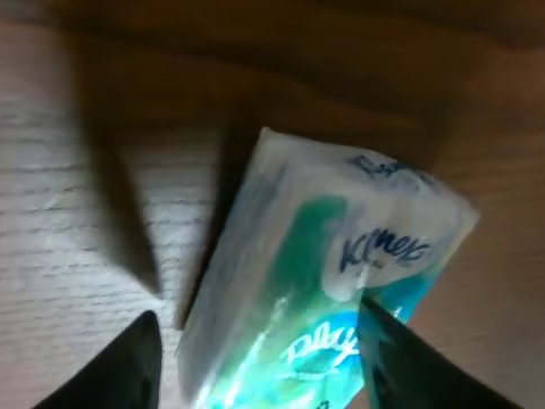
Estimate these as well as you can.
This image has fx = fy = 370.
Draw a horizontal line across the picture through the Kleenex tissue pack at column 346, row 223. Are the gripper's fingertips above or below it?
The gripper's fingertips appear below the Kleenex tissue pack at column 346, row 223 in the picture.

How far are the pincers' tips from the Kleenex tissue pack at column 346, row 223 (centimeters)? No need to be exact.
I'd put it at 4 centimetres.

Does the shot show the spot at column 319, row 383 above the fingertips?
No.

